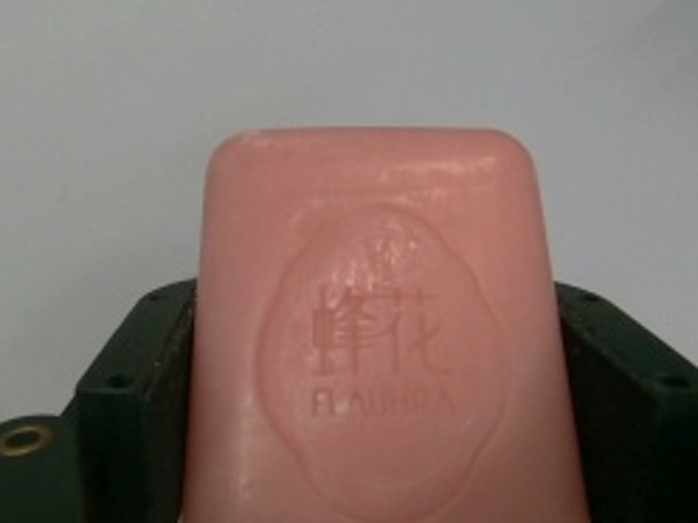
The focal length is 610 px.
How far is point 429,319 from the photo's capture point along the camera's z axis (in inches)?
3.17

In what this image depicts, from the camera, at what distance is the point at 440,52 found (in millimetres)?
267

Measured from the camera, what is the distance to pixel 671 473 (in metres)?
0.071

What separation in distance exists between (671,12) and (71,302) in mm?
282

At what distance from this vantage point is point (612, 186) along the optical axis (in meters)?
0.235

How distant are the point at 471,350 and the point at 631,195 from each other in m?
0.180

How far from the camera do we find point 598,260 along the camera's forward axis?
21.8 centimetres

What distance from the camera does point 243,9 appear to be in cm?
27.3

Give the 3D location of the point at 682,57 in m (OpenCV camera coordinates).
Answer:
(0.141, -0.086, 0.274)

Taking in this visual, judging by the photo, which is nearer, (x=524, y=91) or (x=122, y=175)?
(x=122, y=175)

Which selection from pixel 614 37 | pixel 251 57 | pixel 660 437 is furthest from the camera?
pixel 614 37

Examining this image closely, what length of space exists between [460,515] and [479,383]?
0.053 ft

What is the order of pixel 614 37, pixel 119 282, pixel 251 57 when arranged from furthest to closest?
pixel 614 37
pixel 251 57
pixel 119 282

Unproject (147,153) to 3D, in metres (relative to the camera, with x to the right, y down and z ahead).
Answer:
(-0.077, -0.041, 0.229)

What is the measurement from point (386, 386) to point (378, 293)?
0.012m

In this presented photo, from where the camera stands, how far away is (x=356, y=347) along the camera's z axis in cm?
7.8

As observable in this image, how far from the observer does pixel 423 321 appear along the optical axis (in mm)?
80

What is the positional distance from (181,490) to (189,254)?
0.453 feet

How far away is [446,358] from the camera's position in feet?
0.259

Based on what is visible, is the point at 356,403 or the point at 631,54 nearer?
the point at 356,403

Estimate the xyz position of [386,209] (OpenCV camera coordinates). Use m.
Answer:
(0.005, -0.007, 0.085)

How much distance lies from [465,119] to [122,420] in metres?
0.208
